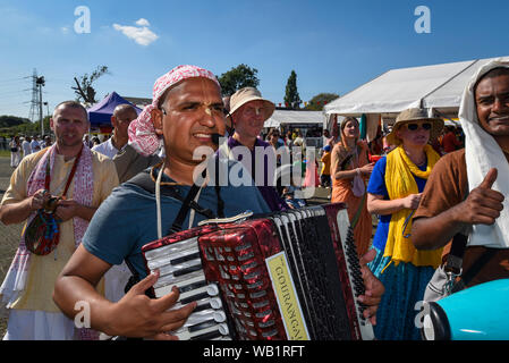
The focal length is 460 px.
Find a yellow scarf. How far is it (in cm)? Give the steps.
Pixel: (398, 219)
Edges: (400, 145), (408, 261)
Apparent span = √((408 - 400)² + (261 - 145)²) = 116 px
Physical span ≈ 56.0 cm
Depth = focal length × physical span / apparent span = 460 × 56.0 / 116 = 222.1 cm
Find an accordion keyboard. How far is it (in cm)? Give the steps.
Pixel: (191, 290)
Edges: (166, 246), (217, 339)
Apparent span = √((217 - 166)² + (339 - 246)²) = 106 px
Physical span ≈ 24.3 cm
Depth = focal length × physical span / apparent span = 460 × 24.3 / 106 = 105.5 cm
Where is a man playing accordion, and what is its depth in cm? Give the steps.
Pixel: (140, 216)
Edges: (108, 334), (217, 82)
Apparent span = √((217 - 108)² + (334 - 82)²) = 275 px
Physical span ≈ 72.4 cm
Depth = focal length × physical span / apparent span = 460 × 72.4 / 275 = 121.1 cm
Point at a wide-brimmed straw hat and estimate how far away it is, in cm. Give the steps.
Pixel: (414, 118)
Edges: (387, 135), (442, 119)
Apparent span = √((442 - 387)² + (135 - 119)²) = 57 px
Physical span ≈ 29.4 cm
Depth = focal length × physical span / apparent span = 460 × 29.4 / 57 = 237.3 cm
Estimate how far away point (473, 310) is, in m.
1.170
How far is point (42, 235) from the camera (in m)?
1.832
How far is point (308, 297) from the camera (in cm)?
116.2
